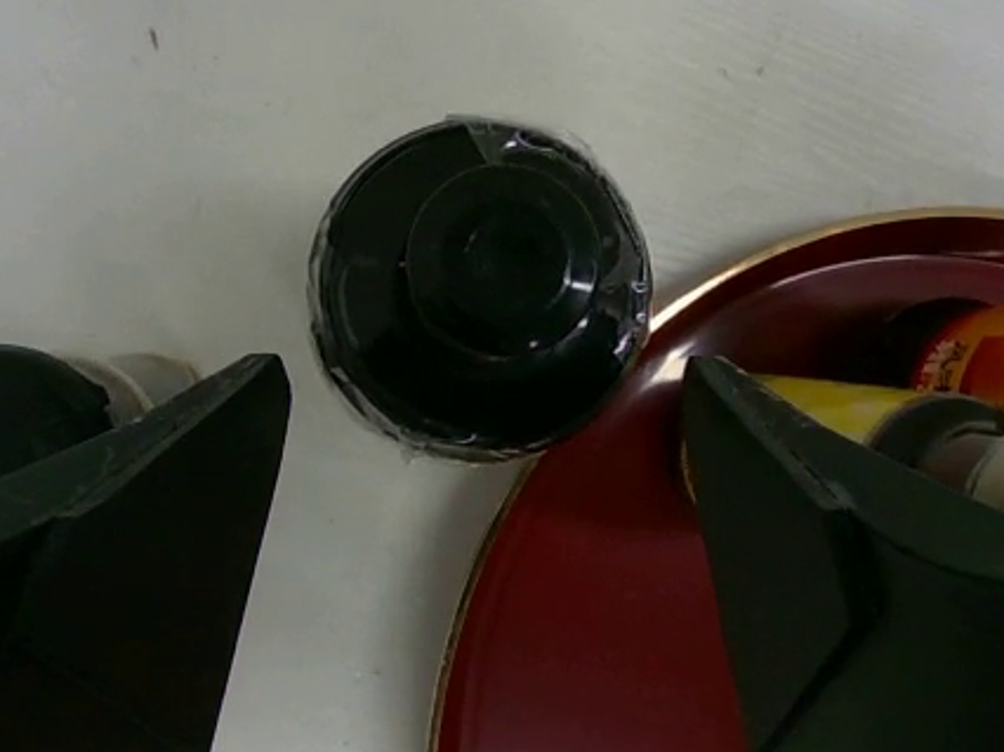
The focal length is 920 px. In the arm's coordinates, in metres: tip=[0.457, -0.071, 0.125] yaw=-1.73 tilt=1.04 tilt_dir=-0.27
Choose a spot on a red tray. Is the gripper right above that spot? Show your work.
Red tray: at (576, 687)
Spot straight below the gripper: (481, 377)
Offset right in the picture: about 0.042 m
Offset up in the picture: about -0.080 m
Picture right, in the arm's axes = (cos(yaw), sin(yaw)) = (cos(-1.73), sin(-1.73)) = (-0.159, -0.987)
Picture up, in the arm's axes = (-sin(yaw), cos(yaw)) = (0.987, -0.159)
Move = offset right * picture right + offset up * picture up = 0.042 * (-0.159, -0.987) + (-0.080) * (0.987, -0.159) = (-0.086, -0.029) m
New position = tip + move = (0.457, -0.071) + (-0.086, -0.029) = (0.371, -0.100) m
Distance to move = sqrt((-0.086)^2 + (-0.029)^2) = 0.091 m
Lined up (within 0.02 m)? 0.091 >= 0.02, so no
